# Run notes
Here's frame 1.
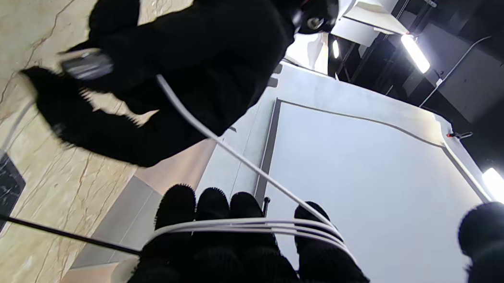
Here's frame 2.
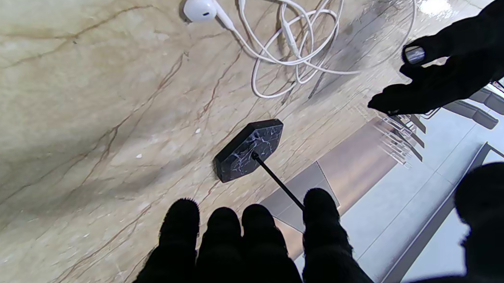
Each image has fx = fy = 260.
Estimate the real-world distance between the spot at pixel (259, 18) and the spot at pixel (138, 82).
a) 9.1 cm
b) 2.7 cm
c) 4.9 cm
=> a
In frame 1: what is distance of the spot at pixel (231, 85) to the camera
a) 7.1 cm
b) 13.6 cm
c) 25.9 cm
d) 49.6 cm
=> b
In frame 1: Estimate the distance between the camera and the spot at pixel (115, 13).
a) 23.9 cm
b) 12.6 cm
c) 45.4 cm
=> b
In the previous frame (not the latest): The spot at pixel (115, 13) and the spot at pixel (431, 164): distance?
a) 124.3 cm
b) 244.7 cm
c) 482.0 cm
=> a
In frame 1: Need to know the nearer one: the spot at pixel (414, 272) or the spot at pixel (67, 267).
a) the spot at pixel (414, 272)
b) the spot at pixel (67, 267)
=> b
